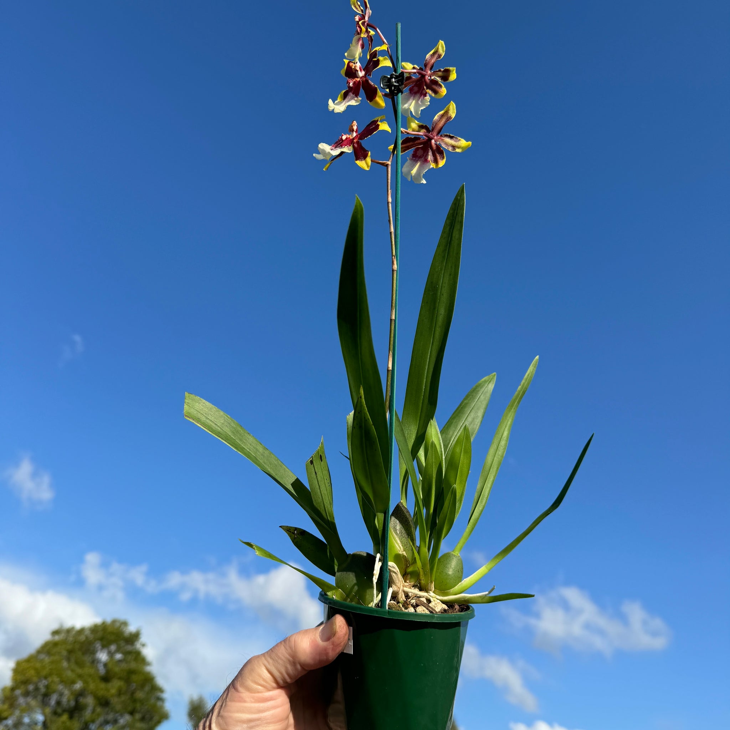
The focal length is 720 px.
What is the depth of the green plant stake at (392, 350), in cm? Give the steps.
Endpoints: (388, 74), (388, 592)
Physical span ≈ 34.9 cm
Span in the image = 592 − 74 = 518 px
Depth = focal length × physical span / span in the image = 720 × 34.9 / 518 = 48.5 cm
